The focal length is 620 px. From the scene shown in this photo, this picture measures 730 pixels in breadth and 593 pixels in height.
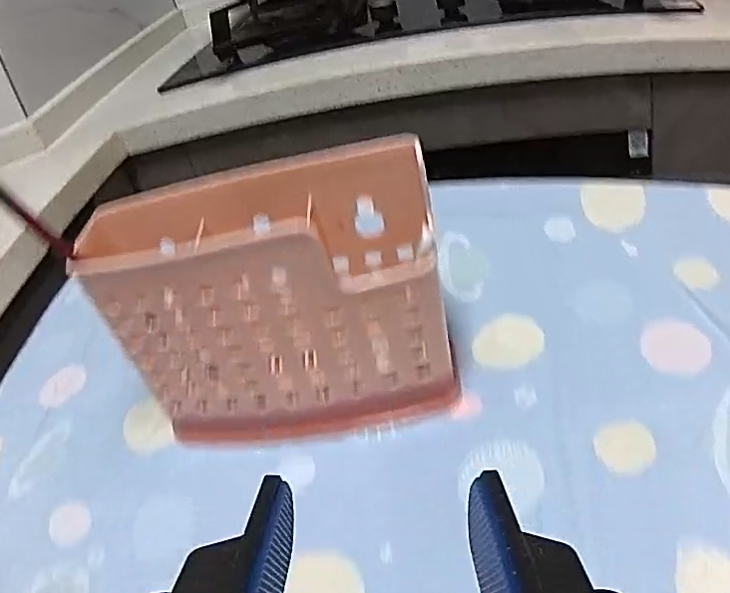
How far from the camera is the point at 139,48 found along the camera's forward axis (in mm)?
1031

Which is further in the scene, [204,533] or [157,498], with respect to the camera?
[157,498]

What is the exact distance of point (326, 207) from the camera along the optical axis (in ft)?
1.09

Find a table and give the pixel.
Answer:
[726, 470]

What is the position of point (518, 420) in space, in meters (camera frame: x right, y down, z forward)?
(0.085, 0.068, 0.333)

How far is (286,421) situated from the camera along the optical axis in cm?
35.5

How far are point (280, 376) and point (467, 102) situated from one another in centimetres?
47.7

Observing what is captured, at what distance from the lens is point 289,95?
70.2 cm

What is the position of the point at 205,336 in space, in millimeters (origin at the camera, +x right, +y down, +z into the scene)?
(-82, 20, 313)

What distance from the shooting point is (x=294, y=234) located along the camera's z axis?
26.8 cm

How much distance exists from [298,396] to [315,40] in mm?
629

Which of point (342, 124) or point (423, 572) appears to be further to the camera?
point (342, 124)

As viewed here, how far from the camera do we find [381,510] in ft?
1.01

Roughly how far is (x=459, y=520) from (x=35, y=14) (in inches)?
35.51

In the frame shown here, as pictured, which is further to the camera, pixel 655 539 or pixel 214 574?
pixel 655 539

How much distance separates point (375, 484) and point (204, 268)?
145 millimetres

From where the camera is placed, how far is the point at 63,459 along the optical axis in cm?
38.4

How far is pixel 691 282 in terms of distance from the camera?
38.2 cm
